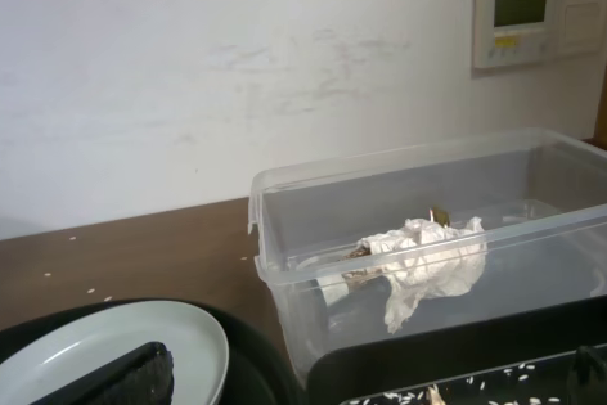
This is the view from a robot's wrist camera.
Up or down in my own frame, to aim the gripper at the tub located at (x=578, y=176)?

down

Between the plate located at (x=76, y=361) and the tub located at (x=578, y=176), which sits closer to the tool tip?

the plate

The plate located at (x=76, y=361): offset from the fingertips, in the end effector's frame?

left 0.237 m, down 0.177 m and forward 0.181 m

